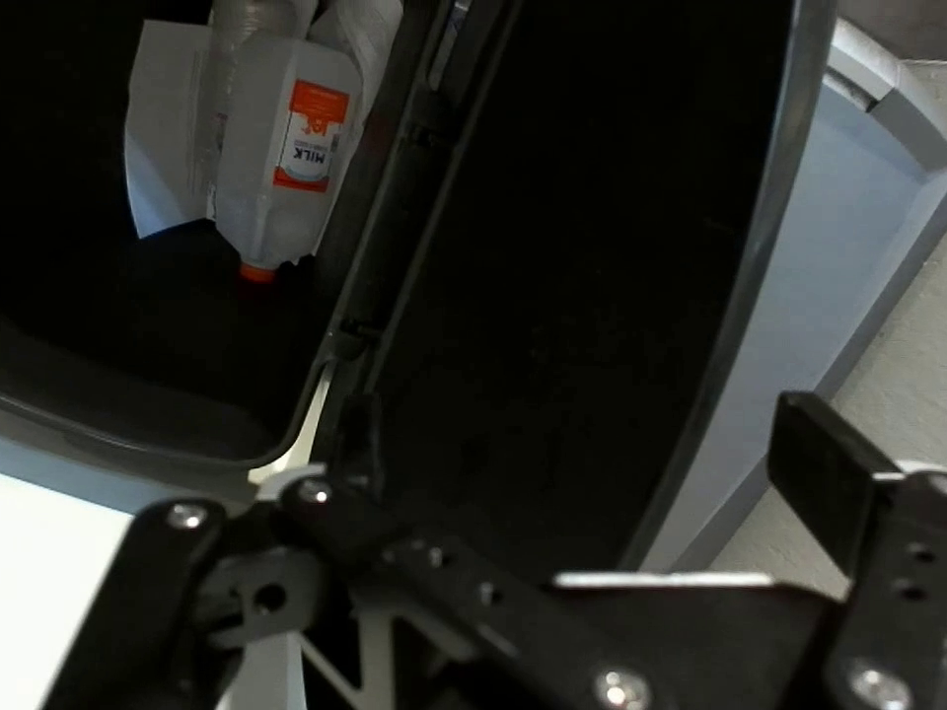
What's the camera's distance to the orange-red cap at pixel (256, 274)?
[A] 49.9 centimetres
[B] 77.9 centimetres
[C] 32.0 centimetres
[B] 77.9 centimetres

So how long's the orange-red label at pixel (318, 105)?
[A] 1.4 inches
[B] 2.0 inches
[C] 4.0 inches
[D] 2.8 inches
[C] 4.0 inches

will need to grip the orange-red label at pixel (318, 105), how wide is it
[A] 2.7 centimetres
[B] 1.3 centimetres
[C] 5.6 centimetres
[C] 5.6 centimetres

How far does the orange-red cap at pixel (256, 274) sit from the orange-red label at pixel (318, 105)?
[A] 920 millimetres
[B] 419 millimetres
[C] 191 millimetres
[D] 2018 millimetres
[C] 191 millimetres

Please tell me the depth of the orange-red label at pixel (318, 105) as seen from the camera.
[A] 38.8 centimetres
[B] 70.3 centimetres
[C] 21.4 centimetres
[B] 70.3 centimetres

